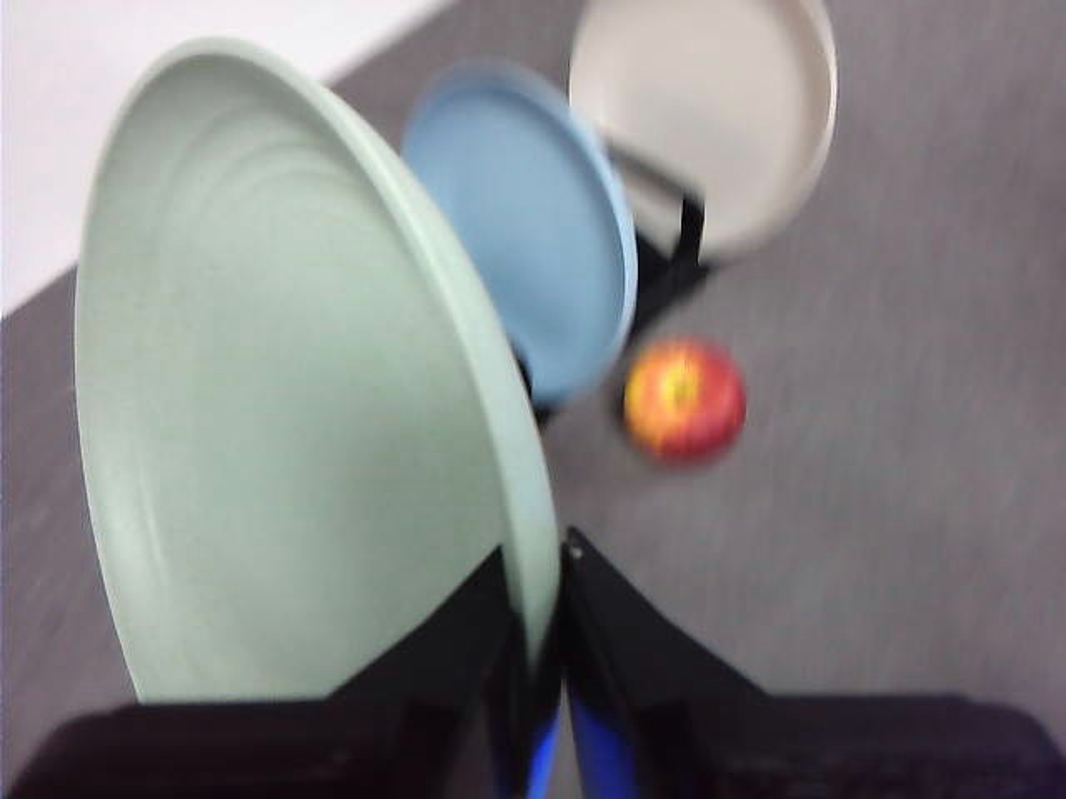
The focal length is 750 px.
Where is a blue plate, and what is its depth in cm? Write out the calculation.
Location: (512, 167)
Endpoints: (459, 69), (613, 361)
Size in the image = √((613 - 459)² + (361 - 69)²) = 330 px
Real size ≈ 19.1 cm
Distance = focal length · real size / size in the image = 750 · 19.1 / 330 = 43.4 cm
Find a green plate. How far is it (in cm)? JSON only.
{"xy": [312, 445], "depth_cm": 17.9}
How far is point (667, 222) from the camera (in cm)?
52.4
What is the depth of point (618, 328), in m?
0.413
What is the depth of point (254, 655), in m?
0.197
